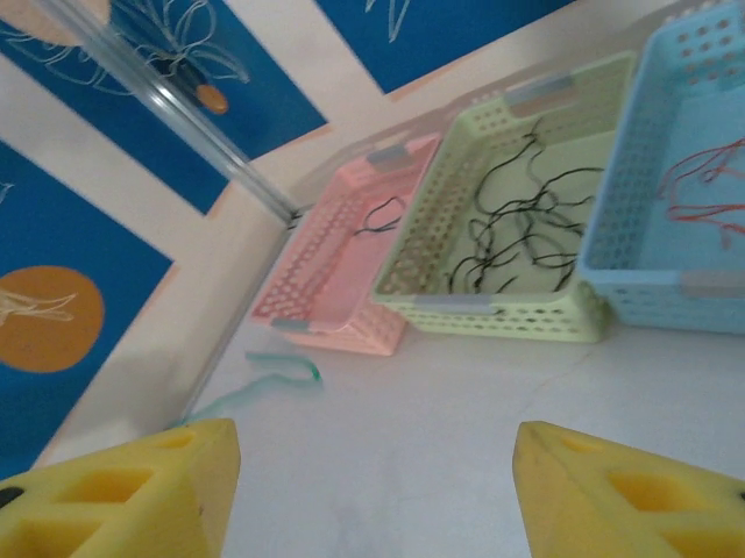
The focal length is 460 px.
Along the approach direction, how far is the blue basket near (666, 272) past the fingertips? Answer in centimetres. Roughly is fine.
18 cm.

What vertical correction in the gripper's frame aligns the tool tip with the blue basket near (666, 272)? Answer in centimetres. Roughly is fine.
Down 5 cm.

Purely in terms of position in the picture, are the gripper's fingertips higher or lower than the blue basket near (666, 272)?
Lower.

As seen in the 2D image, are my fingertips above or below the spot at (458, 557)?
Above.

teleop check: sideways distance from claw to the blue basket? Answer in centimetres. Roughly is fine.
Right 18 cm.

